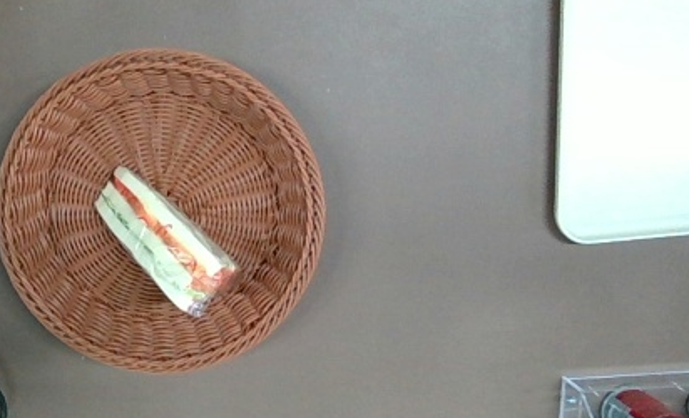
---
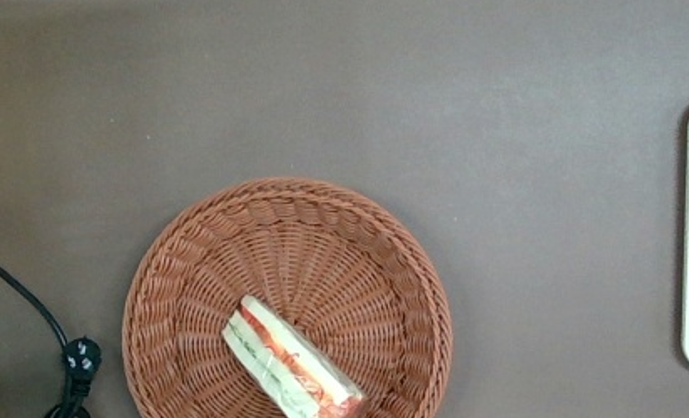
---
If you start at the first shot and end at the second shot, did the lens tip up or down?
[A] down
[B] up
[B]
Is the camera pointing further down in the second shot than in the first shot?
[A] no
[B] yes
[A]
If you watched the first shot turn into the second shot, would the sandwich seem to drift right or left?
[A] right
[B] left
[A]
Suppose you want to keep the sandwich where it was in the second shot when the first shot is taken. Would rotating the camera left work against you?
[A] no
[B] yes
[A]
